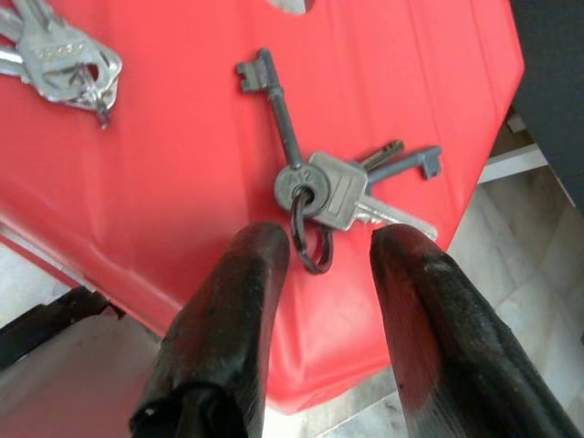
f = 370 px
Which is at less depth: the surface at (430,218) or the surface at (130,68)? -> the surface at (130,68)
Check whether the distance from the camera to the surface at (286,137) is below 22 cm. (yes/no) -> yes
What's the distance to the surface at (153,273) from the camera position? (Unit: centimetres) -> approximately 10.7 cm
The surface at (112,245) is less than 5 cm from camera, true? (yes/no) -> no
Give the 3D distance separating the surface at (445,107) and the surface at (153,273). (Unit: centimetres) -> approximately 15.3 cm
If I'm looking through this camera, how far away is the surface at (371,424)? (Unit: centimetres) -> approximately 66.9 cm
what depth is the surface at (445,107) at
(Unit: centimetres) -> approximately 17.9 cm
